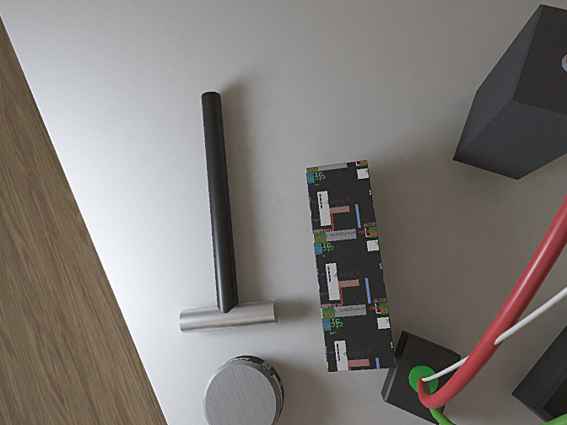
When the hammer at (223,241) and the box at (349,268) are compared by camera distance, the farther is the hammer.
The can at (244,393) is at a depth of 16 inches.
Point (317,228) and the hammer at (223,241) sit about 5 inches from each other.
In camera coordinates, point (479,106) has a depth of 16 inches.
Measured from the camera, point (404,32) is 19 inches away.
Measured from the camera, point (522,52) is 12 inches away.
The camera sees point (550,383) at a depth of 14 inches.
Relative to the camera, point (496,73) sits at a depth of 15 inches.
